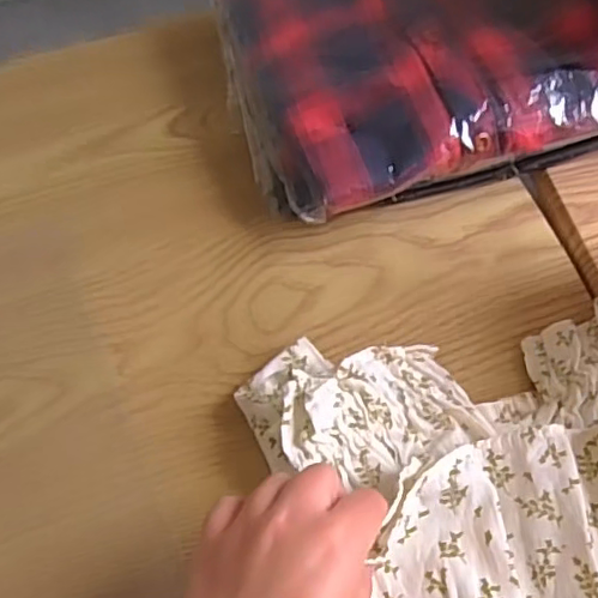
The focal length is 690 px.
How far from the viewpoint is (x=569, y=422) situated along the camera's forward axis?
1.179 feet

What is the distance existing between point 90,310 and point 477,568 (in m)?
0.296

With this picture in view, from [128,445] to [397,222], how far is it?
22.7 centimetres

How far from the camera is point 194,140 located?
22.01 inches

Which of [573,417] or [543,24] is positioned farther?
[543,24]

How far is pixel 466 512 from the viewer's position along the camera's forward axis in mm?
327

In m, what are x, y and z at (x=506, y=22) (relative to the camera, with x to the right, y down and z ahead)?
(0.145, -0.189, 0.482)

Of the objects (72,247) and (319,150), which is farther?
(72,247)

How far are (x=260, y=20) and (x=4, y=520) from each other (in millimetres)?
363

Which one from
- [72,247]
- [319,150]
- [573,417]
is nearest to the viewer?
[573,417]

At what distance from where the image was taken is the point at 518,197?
48.0 cm

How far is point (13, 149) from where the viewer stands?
1.931ft

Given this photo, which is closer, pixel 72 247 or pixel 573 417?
pixel 573 417

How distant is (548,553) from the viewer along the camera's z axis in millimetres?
309

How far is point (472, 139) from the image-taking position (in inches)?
17.24

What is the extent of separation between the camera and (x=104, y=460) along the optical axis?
417 millimetres

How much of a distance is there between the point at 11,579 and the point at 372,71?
1.205 ft

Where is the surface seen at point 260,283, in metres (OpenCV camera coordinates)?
(-0.022, -0.008, 0.470)

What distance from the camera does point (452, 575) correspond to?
12.19 inches

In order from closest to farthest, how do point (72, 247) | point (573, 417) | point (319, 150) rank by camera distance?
point (573, 417) < point (319, 150) < point (72, 247)

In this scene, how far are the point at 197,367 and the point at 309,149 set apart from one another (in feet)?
0.502

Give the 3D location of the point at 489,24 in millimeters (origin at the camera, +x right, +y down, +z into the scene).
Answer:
(132, -185, 478)

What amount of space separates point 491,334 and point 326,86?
19.5cm
